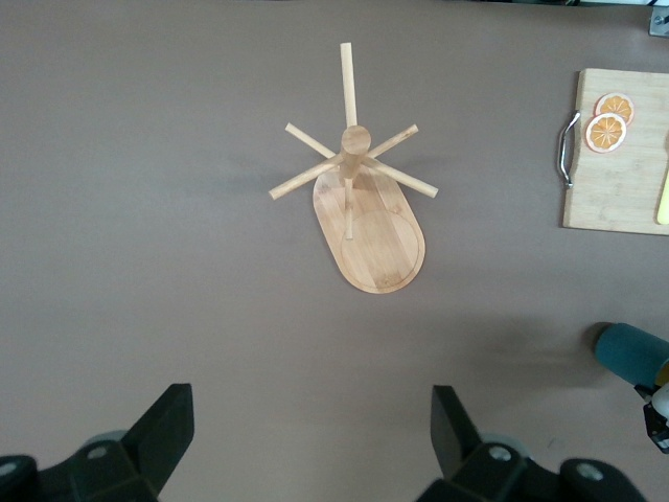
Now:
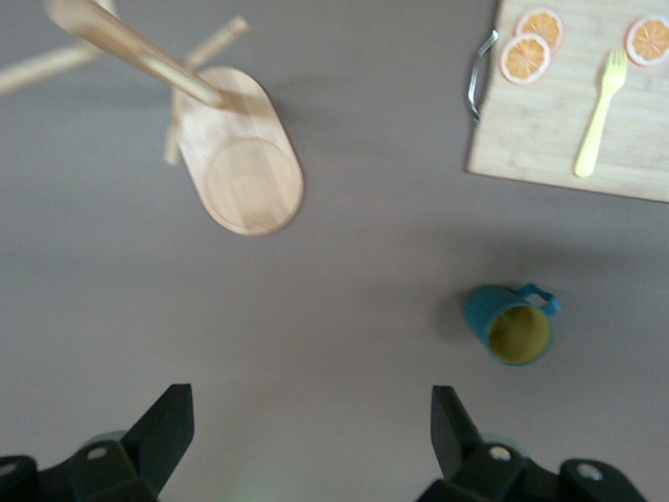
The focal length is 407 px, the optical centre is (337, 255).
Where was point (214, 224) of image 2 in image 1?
[346, 286]
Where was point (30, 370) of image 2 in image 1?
hidden
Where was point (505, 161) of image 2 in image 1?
[596, 216]
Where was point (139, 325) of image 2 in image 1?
[277, 383]
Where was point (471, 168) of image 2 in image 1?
[568, 224]
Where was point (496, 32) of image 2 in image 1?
[578, 113]
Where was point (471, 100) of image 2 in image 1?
[562, 168]
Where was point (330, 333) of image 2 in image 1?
[452, 377]
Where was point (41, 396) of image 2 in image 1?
[183, 458]
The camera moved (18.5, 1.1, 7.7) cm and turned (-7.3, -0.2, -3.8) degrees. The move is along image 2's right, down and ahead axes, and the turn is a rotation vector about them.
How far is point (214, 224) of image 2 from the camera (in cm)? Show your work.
In image 1: (346, 286)
Lens distortion: small
Corrected for the turn = (346, 286) rotated by (7.3, 0.2, 3.8) degrees = (347, 235)
Parallax in x = 347 - 214 = 133 px
Pixels from centre = 347 - 337 = 10 px
Depth = (focal length · move right - pixels from centre · move ahead) / parallax = (407 · 18.5 - 10 · 7.7) / 133 = (7529.5 - 77) / 133 = 7452.5 / 133 = 56.0 cm
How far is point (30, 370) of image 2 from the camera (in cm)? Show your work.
In image 1: hidden, so can't triangulate
Estimated depth ≈ 60.2 cm
